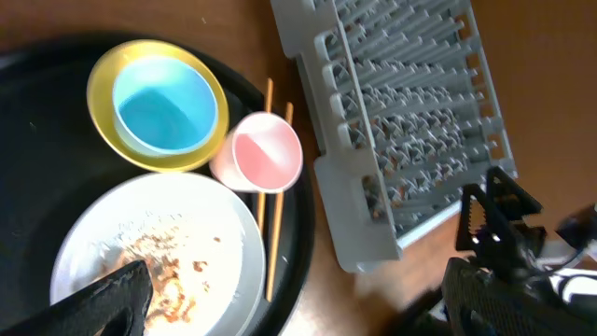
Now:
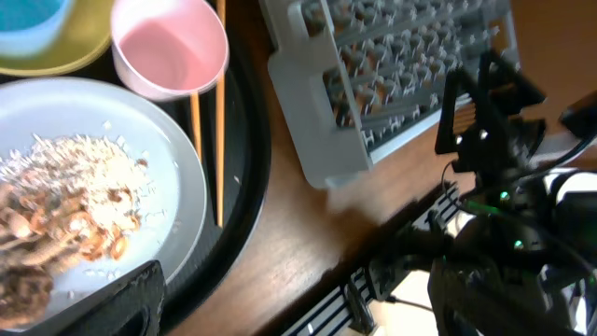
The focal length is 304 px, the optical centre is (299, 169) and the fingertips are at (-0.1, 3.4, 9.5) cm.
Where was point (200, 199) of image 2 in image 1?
[257, 275]
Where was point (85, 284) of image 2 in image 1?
out of view
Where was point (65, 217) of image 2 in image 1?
[162, 281]
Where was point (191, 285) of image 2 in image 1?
out of view
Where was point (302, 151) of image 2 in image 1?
[337, 237]
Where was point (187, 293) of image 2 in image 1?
out of view
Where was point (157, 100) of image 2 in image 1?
[239, 191]
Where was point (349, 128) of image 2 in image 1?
[380, 221]
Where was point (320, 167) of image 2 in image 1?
[353, 252]
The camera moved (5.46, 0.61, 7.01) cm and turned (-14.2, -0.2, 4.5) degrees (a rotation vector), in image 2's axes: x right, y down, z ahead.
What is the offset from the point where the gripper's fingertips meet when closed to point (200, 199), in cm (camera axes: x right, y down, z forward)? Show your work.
Match in image 1: (257, 275)
Lens distortion: small
Corrected for the turn = (257, 275) rotated by (14.2, 0.2, -4.5) degrees = (265, 198)
Disparity in x = 265 - 200 = 65 px
Pixels from centre = 265 - 299 = -34 px
Depth = (focal length × move right - pixels from centre × move ahead) / disparity = (304 × 5.46 - (-34) × 7.01) / 65 = (1659.84 - (-238.34)) / 65 = 1898.18 / 65 = 29.2 cm
Right of the camera = (x - centre x) × depth / focal length = (200 - 299) × 29.2 / 304 = -9.5 cm
Down from the camera = (y - centre y) × depth / focal length = (199 - 169) × 29.2 / 304 = 2.9 cm
From the fingertips = (right, down, depth) - fingertips = (-9.5, 2.9, 29.2) - (-0.1, 3.4, 9.5) = (-9.4, -0.5, 19.7) cm
Between the fingers? no
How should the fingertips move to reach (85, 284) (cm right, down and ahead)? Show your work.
Match in image 1: out of view, so can't triangulate
Estimated depth ≈ 24.2 cm
Right of the camera ≈ -17.3 cm
Down from the camera ≈ 9.3 cm
From the fingertips = (right, down, depth) - fingertips = (-17.3, 9.3, 24.2) - (-0.1, 3.4, 9.5) = (-17.2, 5.9, 14.7) cm
Between the fingers? no
